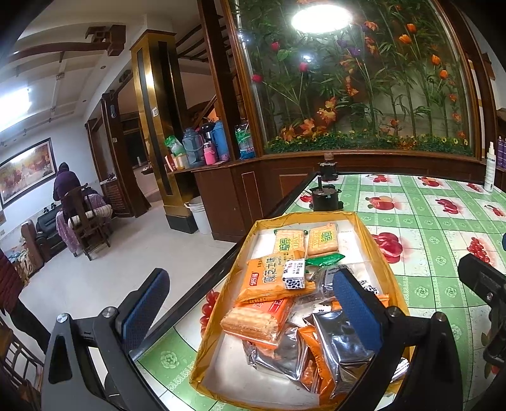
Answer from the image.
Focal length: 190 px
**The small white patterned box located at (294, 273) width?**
roughly 0.8 in

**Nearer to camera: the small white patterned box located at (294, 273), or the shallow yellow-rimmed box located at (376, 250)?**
the small white patterned box

